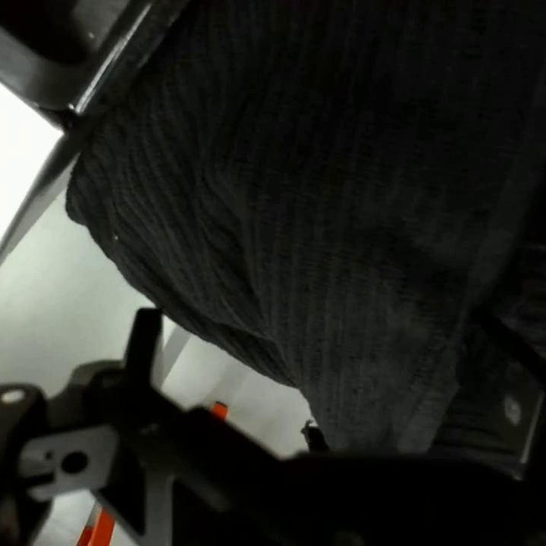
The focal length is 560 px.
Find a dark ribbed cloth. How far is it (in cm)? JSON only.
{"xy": [309, 169], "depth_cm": 16.5}
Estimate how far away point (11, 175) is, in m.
0.198
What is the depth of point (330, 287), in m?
0.170
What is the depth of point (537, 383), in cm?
12.7
